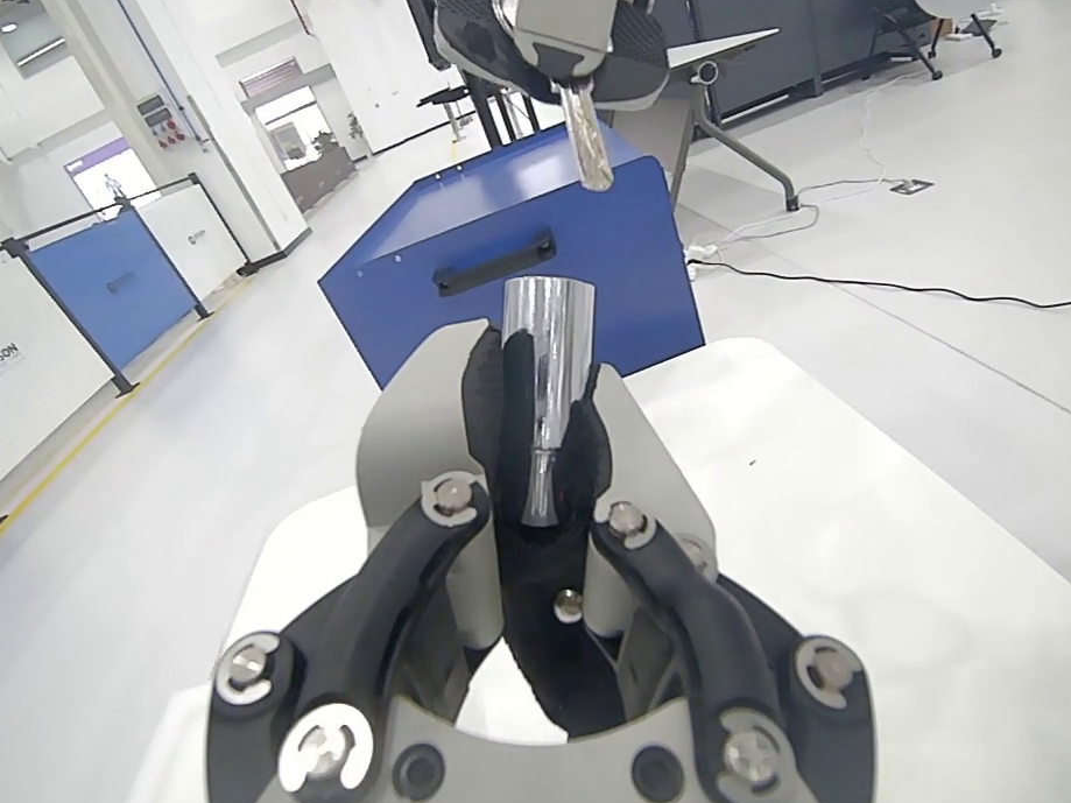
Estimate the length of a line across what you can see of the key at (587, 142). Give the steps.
Physical size ≈ 2.3 cm
Edge pixels: (575, 91), (599, 191)
Size in pixels = √((599 - 575)² + (191 - 91)²) = 103 px
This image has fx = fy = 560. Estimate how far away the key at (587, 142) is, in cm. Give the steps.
Depth = focal length × physical size / size in pixels = 560 × 2.3 / 103 = 12.5 cm
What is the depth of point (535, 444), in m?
0.111
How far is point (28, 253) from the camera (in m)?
3.461
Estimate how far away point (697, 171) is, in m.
3.460
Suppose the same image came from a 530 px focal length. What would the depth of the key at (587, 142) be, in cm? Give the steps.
Depth = focal length × physical size / size in pixels = 530 × 2.3 / 103 = 11.8 cm
